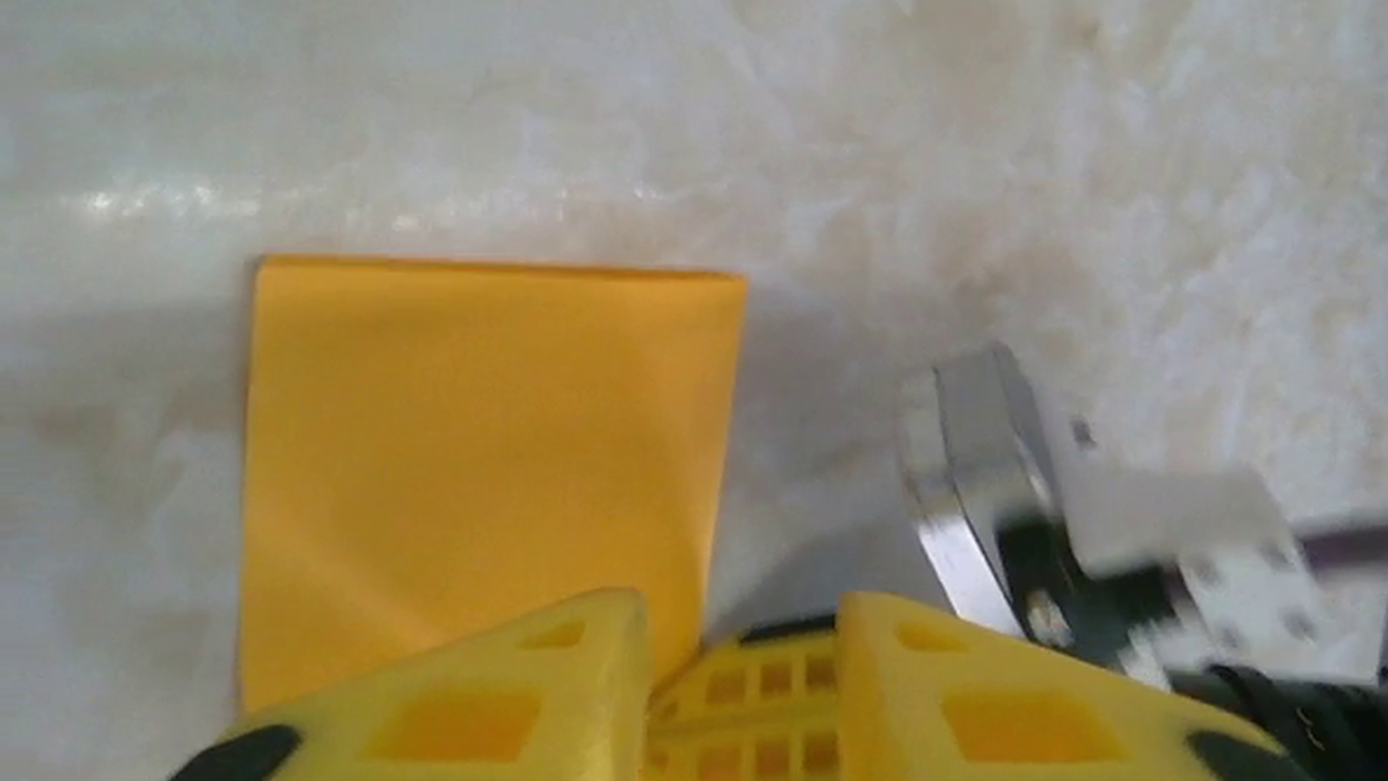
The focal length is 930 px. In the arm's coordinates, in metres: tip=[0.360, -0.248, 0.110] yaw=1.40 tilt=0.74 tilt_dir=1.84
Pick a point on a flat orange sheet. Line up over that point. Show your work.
Flat orange sheet: at (481, 456)
Where the gripper would land: (401, 418)
Offset right in the image ≈ 0.015 m
Offset up in the image ≈ -0.011 m
Image right, in the arm's axes = (cos(yaw), sin(yaw)) = (cos(1.40), sin(1.40)) = (0.170, 0.985)
Image up, in the arm's axes = (-sin(yaw), cos(yaw)) = (-0.985, 0.170)
Move = offset right · image right + offset up · image up = 0.015 · (0.170, 0.985) + (-0.011) · (-0.985, 0.170) = (0.013, 0.013) m
New position = tip + move = (0.360, -0.248) + (0.013, 0.013) = (0.373, -0.235) m
Distance to move = √(0.013² + 0.013²) = 0.018 m
Already lined up (within 0.02 m)? 0.018 < 0.02, so yes
